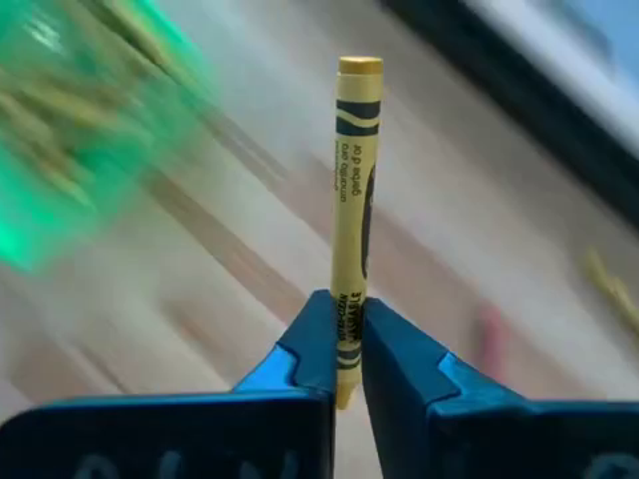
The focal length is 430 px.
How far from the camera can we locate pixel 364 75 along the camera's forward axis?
8.1 centimetres

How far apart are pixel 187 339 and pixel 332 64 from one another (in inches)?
6.02

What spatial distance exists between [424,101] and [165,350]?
17.7cm

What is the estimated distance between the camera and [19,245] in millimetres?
172

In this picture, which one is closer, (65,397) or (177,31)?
(177,31)

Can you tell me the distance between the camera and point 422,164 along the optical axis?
19.8cm

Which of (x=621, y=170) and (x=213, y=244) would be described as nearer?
(x=621, y=170)

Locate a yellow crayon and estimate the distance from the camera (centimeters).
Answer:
[350, 200], 9.1 centimeters

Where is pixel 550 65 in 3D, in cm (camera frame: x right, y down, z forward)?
(9.3, -7.0, 17.4)

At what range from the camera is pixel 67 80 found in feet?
0.651

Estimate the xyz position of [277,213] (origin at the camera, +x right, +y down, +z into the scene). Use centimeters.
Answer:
(-2.0, -1.3, 20.8)

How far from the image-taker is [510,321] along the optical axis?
199 millimetres

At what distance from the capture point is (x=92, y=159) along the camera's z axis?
8.25 inches

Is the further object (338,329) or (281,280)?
(281,280)

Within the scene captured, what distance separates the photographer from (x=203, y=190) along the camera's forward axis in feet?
0.696

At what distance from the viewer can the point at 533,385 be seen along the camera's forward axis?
20.0cm

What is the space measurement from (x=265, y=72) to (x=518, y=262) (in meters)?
0.147

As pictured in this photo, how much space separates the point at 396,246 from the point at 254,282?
0.232ft
